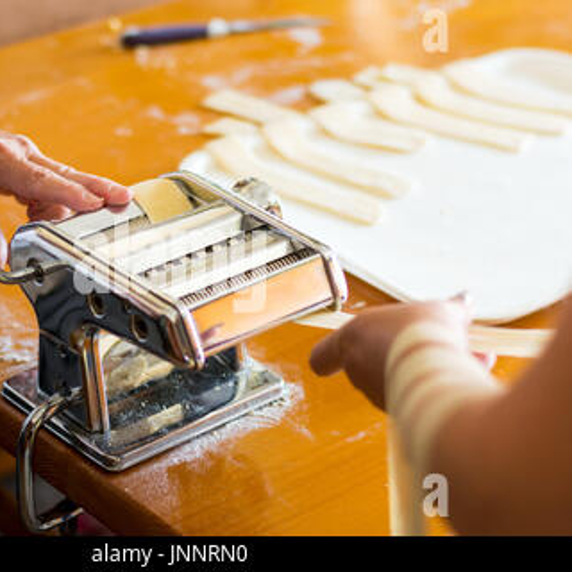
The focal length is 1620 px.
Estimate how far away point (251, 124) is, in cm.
148.8
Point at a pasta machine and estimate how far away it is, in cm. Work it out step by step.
Position in the image: (149, 313)
Edges: (2, 392), (328, 252)
Span in pixels = √((328 - 2)² + (392 - 252)²) = 355 px
Actual span ≈ 22.5 cm
Distance from the camera = focal length × actual span / span in pixels = 1620 × 22.5 / 355 = 102.7 cm
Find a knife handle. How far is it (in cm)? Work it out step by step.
Position in the image: (163, 34)
Edges: (120, 40), (208, 29)
Span in pixels = √((208 - 120)² + (40 - 29)²) = 89 px
Actual span ≈ 9.2 cm
Distance from the camera = focal length × actual span / span in pixels = 1620 × 9.2 / 89 = 167.5 cm
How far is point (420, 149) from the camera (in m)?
1.426
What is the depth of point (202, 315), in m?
0.968
